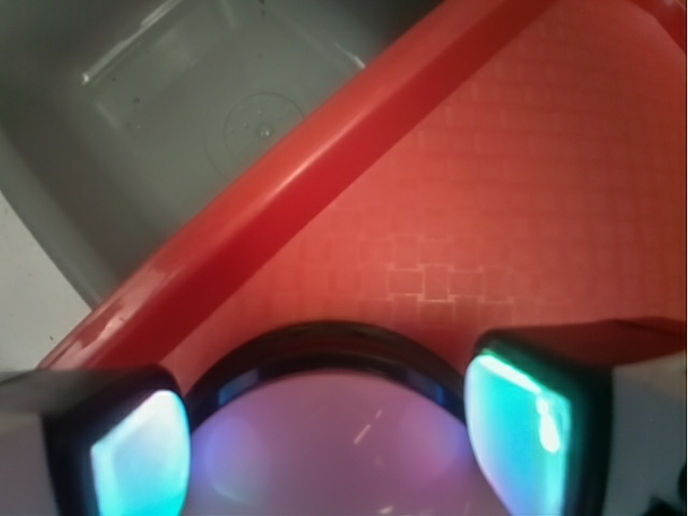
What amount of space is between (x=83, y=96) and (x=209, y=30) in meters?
0.042

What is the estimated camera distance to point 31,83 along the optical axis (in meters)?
0.099

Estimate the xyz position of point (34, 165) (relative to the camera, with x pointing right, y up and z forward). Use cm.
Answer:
(-8.6, 2.9, 9.7)

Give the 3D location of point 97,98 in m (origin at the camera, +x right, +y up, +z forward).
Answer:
(-0.068, 0.049, 0.100)

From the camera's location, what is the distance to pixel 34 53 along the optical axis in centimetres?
10.0

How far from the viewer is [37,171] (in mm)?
97

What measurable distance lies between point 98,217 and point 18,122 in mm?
42

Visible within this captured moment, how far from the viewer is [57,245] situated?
0.095m

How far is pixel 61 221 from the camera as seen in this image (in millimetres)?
96

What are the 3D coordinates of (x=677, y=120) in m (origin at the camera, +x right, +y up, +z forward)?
(0.108, 0.044, 0.095)

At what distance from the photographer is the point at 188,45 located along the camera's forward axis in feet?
0.327

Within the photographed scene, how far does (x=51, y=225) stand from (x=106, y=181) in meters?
0.020

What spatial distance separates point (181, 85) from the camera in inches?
3.91

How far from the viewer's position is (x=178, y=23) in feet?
0.329

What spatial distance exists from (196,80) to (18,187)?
6.1cm

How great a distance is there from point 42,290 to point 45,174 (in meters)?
0.034

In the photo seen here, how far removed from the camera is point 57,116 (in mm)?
99
